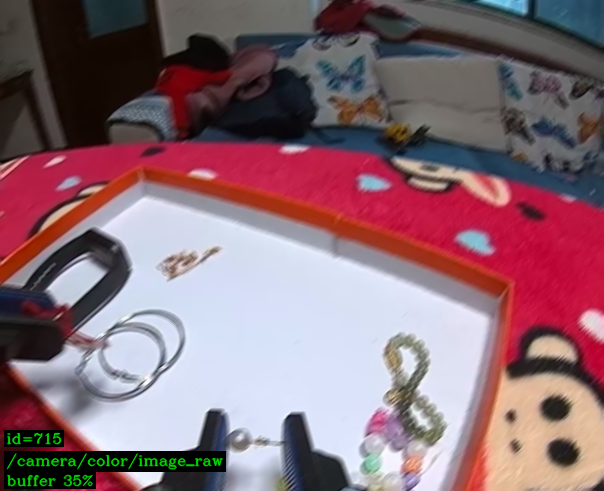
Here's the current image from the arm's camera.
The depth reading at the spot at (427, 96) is 1.5 meters.
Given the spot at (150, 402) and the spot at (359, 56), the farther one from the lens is the spot at (359, 56).
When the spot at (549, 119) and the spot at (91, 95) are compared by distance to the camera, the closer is the spot at (549, 119).
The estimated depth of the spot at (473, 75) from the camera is 1.4 meters.
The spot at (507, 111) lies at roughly 1.5 meters from the camera.
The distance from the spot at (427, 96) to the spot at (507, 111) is 0.4 meters.
